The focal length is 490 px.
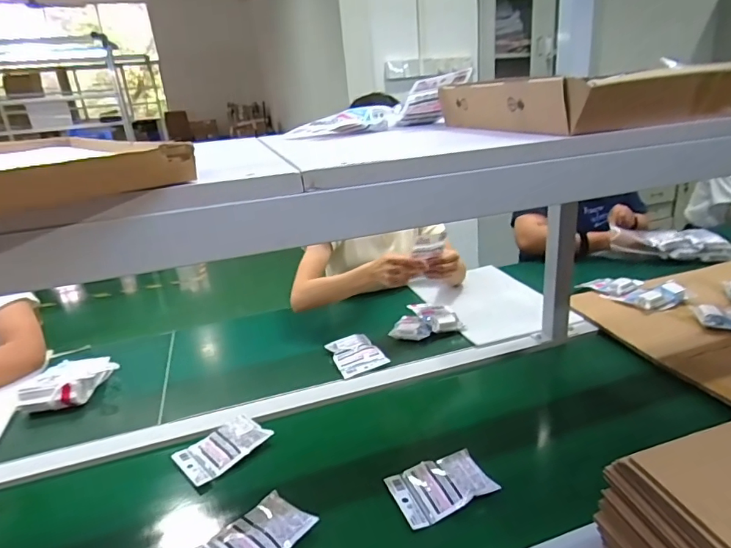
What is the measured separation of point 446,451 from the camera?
107.7cm

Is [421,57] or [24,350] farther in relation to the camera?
[421,57]

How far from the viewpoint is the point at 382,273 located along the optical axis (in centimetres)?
101.0

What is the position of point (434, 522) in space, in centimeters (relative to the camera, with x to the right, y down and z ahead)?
(8.9, 31.9, 61.0)

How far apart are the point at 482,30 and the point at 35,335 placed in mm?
2457

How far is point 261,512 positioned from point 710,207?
189.9 cm

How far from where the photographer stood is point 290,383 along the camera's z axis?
990 millimetres

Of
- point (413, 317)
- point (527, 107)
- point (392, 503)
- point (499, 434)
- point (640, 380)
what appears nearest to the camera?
point (527, 107)

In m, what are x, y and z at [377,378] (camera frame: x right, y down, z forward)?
(0.025, 0.201, 0.931)

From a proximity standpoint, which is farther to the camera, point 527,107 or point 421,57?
point 421,57

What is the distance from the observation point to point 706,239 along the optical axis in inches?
50.95

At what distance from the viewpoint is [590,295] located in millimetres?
1142

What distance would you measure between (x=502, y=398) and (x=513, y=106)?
2.217ft

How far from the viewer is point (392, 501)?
0.651m

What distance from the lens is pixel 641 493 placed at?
0.441 m

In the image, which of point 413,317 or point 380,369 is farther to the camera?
point 413,317

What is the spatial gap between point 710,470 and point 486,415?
465 millimetres

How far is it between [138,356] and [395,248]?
25.88 inches

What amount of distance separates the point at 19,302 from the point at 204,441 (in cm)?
59.7

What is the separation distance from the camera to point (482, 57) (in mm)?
2632

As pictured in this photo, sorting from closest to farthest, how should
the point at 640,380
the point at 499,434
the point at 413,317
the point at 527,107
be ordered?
the point at 527,107, the point at 640,380, the point at 499,434, the point at 413,317

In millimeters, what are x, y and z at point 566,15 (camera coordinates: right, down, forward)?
(337, -431, 809)

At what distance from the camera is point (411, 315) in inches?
45.30
